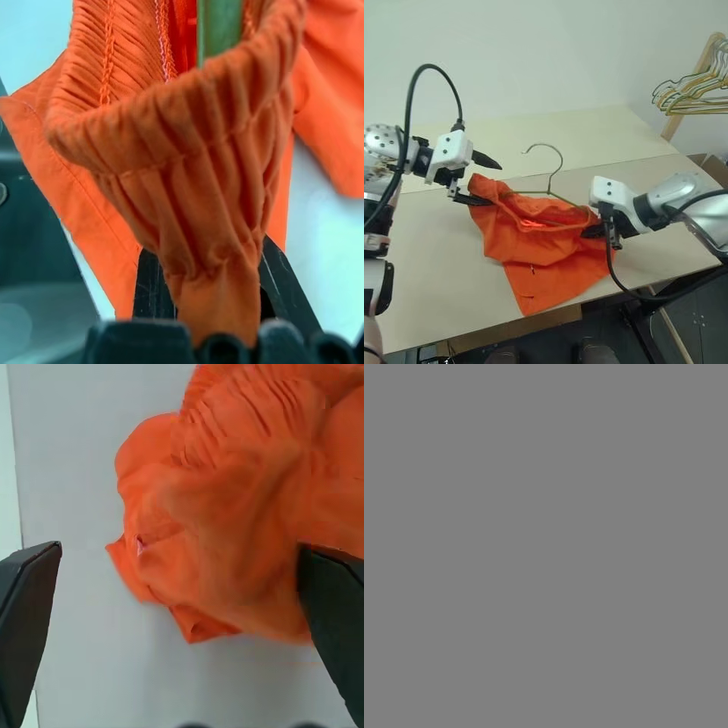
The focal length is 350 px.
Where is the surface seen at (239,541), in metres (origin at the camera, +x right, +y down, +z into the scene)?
(0.014, -0.001, 0.090)

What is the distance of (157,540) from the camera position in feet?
0.440

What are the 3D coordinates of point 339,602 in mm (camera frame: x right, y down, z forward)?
(36, 13, 84)

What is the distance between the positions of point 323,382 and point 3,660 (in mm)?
115

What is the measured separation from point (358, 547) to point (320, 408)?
45 millimetres

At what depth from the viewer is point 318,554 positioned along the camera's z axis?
0.281 feet

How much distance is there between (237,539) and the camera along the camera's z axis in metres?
0.090

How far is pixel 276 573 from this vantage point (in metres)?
0.093

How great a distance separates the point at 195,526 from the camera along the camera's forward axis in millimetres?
88

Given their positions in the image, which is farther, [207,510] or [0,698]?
[207,510]

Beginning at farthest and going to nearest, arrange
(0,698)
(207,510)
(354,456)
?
1. (354,456)
2. (207,510)
3. (0,698)

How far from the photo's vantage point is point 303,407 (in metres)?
0.098

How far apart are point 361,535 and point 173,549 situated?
6.2cm

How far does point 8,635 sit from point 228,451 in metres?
0.069

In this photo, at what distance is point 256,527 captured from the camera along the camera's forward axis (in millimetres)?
91

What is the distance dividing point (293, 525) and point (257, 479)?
19 millimetres

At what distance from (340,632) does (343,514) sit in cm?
4.2

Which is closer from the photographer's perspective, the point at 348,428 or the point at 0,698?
the point at 0,698

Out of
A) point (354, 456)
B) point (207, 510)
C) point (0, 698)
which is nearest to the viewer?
point (0, 698)

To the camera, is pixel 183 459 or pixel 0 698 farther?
pixel 183 459

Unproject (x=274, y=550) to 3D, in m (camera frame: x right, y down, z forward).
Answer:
(0.024, 0.001, 0.092)

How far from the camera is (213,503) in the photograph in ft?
0.284

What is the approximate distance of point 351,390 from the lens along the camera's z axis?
117mm
